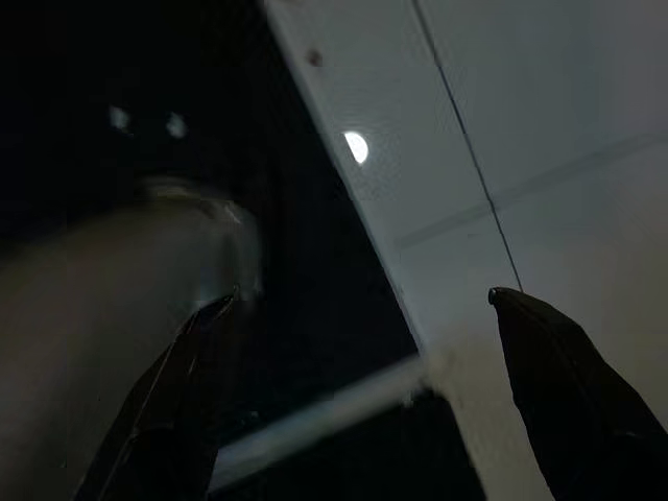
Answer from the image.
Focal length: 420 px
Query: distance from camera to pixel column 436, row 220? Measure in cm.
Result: 66.5cm
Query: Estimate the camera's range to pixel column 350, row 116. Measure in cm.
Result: 63.0cm
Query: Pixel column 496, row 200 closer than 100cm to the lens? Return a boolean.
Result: True
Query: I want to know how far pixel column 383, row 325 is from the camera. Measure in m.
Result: 0.668m
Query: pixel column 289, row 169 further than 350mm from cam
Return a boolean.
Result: True
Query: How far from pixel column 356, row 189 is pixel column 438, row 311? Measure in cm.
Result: 23.8cm
